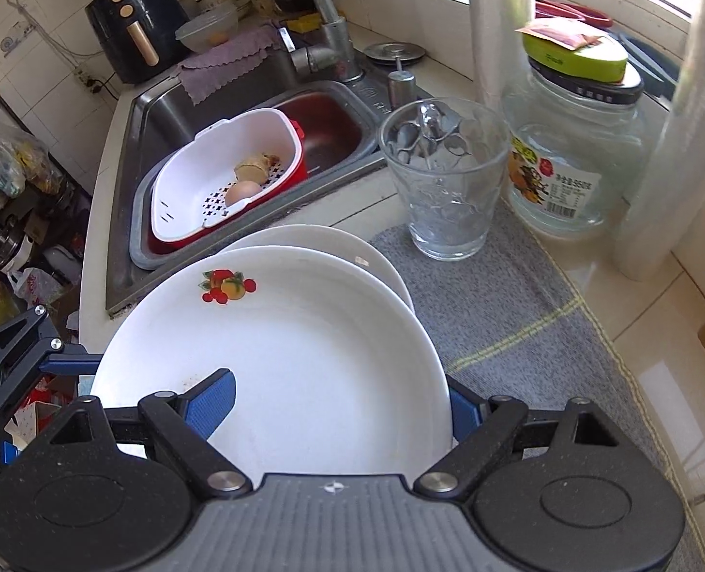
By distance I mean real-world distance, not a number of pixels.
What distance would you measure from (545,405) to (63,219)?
1894 millimetres

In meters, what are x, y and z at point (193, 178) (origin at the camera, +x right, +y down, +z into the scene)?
(-0.224, -0.155, 0.463)

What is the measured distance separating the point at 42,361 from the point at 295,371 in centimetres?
14.6

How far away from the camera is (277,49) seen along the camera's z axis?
66.6 cm

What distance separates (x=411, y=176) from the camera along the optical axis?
186 mm

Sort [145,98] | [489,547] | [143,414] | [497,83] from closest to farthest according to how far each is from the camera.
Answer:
[489,547] < [143,414] < [497,83] < [145,98]

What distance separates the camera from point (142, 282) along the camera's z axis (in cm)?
31.2

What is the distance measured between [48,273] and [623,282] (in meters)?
2.03

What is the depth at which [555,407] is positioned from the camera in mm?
189

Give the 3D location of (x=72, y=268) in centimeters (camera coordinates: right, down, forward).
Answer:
(-138.9, -9.5, 139.9)

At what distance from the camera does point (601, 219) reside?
220 millimetres

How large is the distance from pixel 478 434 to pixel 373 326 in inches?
2.96

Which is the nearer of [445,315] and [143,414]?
[143,414]

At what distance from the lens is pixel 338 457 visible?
0.440 feet

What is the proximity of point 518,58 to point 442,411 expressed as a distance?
26.3 cm

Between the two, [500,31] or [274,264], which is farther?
[500,31]

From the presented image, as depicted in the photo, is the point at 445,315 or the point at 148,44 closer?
the point at 445,315

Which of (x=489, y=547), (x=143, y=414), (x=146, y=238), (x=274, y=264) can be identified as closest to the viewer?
(x=489, y=547)

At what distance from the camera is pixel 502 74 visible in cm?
23.7

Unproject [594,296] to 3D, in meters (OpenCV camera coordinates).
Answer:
(0.176, 0.007, 0.218)

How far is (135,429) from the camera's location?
7.5cm

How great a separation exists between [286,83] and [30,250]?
148.9 centimetres

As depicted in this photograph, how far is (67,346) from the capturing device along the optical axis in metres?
0.15
